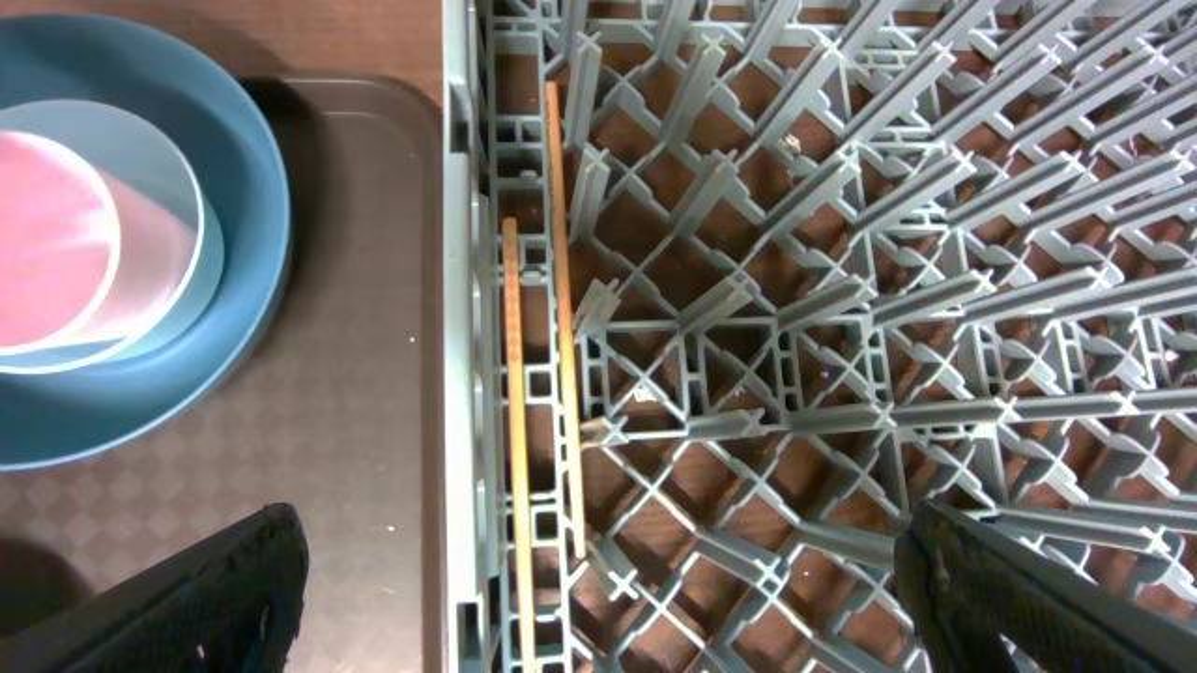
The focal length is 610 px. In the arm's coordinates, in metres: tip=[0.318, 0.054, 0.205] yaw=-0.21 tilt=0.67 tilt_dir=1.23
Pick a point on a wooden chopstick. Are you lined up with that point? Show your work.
Wooden chopstick: at (550, 86)
Where the gripper would land if it went straight down: (552, 504)
Offset right in the picture ≈ -0.005 m
Offset up in the picture ≈ 0.213 m
Picture right, in the arm's axes = (cos(yaw), sin(yaw)) = (cos(-0.21), sin(-0.21)) = (0.978, -0.208)
Picture up, in the arm's axes = (-sin(yaw), cos(yaw)) = (0.208, 0.978)
Move = offset right · picture right + offset up · picture up = -0.005 · (0.978, -0.208) + 0.213 · (0.208, 0.978) = (0.039, 0.209) m
Target = tip + move = (0.318, 0.054) + (0.039, 0.209) = (0.357, 0.263) m
Distance to move = √(0.039² + 0.209²) = 0.213 m
Lined up (within 0.02 m)? 0.213 ≥ 0.02, so no
